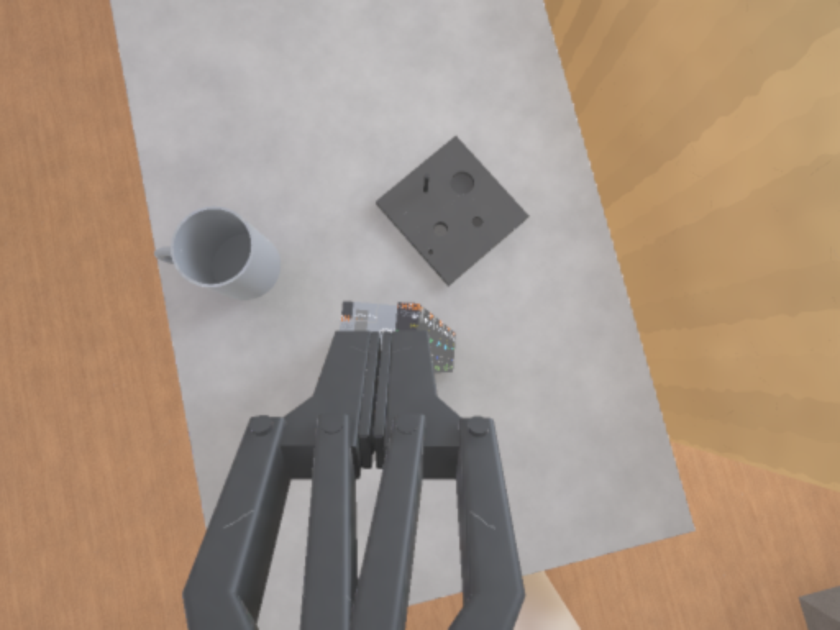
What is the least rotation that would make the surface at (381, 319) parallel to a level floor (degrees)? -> 0
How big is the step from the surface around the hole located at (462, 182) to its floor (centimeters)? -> 0.8
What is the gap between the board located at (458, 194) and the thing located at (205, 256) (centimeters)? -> 14.2
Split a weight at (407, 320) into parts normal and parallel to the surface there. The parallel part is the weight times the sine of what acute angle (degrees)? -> 11
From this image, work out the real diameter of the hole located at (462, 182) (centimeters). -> 3.1
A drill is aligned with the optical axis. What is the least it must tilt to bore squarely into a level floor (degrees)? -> 6
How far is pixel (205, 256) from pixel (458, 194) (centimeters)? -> 32.8
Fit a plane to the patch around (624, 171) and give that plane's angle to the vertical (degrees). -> 0
